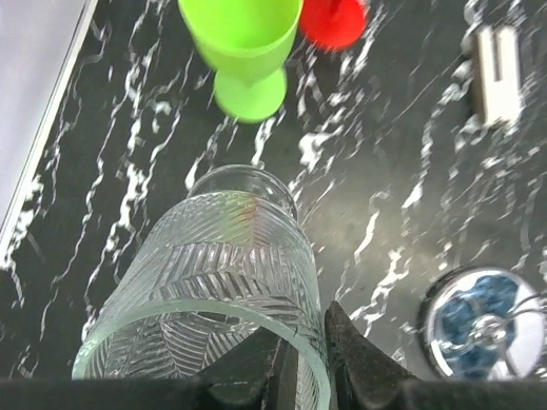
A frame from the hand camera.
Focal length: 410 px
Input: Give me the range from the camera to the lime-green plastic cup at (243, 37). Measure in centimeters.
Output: It's roughly 35.1 centimeters from the lens.
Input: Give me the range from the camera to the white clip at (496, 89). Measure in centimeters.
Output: It's roughly 44.0 centimeters from the lens.
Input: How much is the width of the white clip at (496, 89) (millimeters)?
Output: I'd put it at 47 millimeters.
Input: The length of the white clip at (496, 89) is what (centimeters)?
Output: 10.1 centimeters end to end.
